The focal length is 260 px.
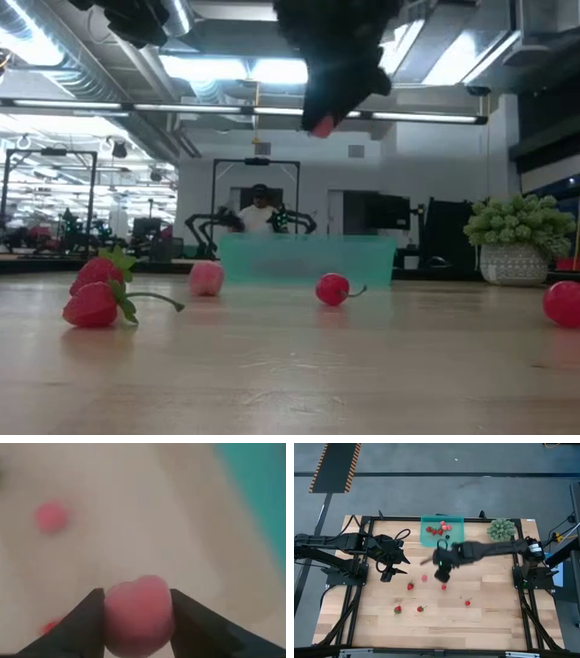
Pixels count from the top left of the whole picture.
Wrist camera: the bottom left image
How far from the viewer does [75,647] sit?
0.059 metres

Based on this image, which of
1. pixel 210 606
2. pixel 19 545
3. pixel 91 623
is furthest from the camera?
pixel 210 606

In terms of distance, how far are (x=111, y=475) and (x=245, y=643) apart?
0.245 metres

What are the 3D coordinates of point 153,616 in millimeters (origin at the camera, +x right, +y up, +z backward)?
(4, -23, -90)

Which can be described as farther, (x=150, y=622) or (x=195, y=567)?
(x=195, y=567)

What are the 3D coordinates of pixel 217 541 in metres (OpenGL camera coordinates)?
(0.079, 0.009, -0.288)

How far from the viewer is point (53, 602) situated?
0.252 metres

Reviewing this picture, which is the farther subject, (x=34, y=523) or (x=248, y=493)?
(x=248, y=493)

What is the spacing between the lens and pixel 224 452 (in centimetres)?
30.1

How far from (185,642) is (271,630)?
24.2 cm

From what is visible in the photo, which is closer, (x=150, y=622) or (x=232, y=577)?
(x=150, y=622)

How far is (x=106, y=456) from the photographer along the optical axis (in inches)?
11.03

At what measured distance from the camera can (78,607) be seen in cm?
8.2

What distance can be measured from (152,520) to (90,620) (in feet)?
0.701

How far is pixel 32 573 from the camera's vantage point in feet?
0.828

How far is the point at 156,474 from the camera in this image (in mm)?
286

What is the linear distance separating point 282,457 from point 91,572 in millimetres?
249

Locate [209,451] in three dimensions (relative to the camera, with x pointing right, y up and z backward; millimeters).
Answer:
(72, 108, -299)

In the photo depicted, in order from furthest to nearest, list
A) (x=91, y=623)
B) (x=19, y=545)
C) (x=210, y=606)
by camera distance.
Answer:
(x=210, y=606)
(x=19, y=545)
(x=91, y=623)

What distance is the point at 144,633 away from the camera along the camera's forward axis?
3.48 inches

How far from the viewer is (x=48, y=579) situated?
25.4cm

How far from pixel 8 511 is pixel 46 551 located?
0.193 feet

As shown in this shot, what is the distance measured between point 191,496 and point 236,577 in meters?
0.100
